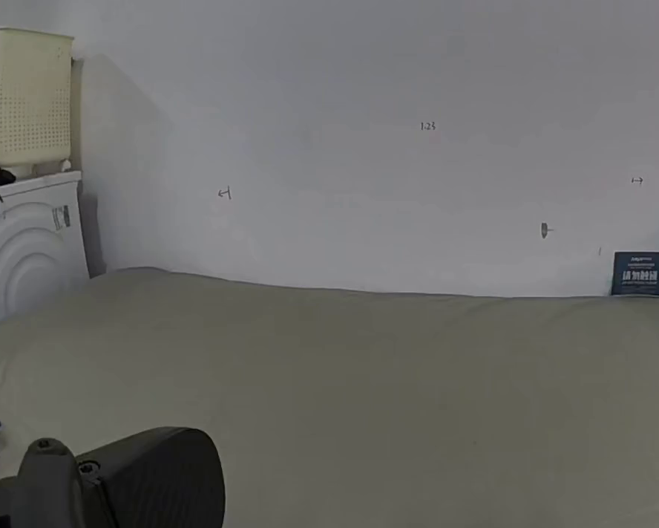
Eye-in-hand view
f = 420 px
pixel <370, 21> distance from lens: 105 centimetres.
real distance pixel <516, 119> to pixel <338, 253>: 63 centimetres.
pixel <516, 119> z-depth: 100 centimetres.
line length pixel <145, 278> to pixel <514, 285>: 116 centimetres.
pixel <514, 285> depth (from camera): 112 centimetres.
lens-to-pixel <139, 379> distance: 76 centimetres.
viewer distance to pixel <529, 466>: 47 centimetres.
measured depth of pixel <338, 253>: 125 centimetres.
